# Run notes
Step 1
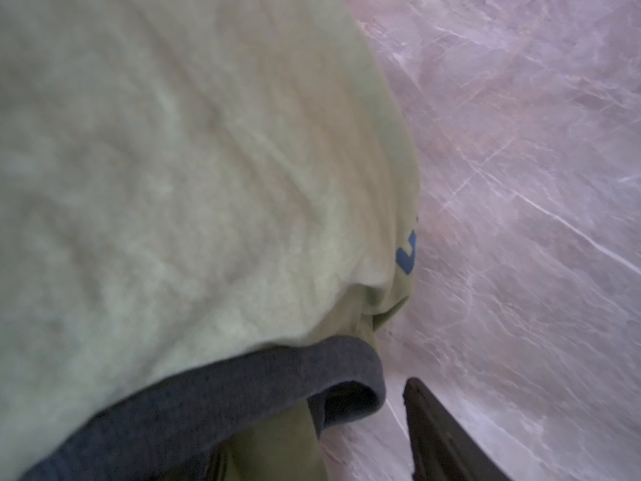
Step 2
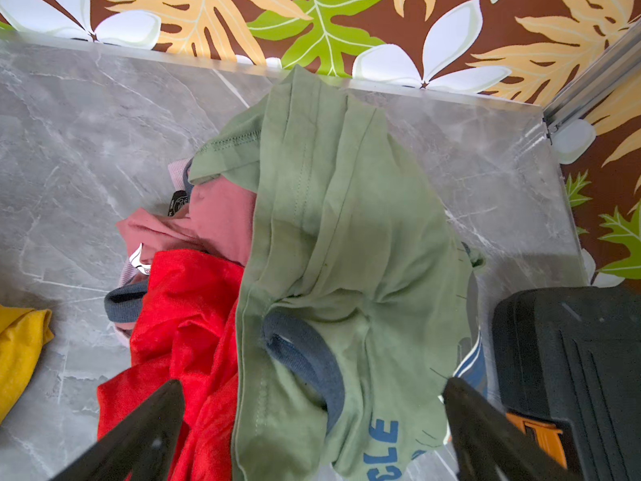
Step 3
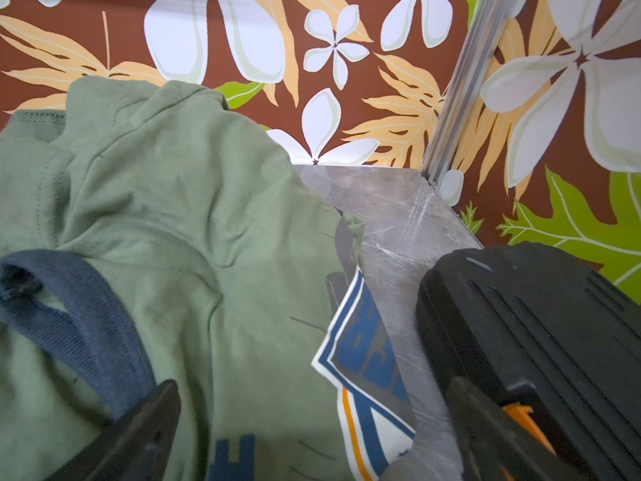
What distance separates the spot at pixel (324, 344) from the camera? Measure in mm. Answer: 127 mm.
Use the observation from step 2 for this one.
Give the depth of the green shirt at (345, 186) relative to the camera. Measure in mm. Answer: That's 178 mm.
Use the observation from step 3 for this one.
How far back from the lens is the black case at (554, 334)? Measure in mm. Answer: The depth is 168 mm.
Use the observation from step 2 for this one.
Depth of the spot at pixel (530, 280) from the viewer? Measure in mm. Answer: 334 mm from the camera.
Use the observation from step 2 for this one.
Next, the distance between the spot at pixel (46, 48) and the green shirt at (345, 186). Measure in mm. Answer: About 482 mm, straight-line.
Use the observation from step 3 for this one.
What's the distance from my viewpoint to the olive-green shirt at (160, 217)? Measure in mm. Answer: It's 136 mm away.
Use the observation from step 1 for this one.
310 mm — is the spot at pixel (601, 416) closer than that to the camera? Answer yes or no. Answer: Yes.
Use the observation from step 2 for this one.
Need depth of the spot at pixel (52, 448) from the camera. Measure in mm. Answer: 231 mm, roughly.
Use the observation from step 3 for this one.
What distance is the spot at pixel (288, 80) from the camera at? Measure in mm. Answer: Around 410 mm.
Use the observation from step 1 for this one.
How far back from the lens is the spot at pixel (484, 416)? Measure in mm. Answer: 152 mm, roughly.
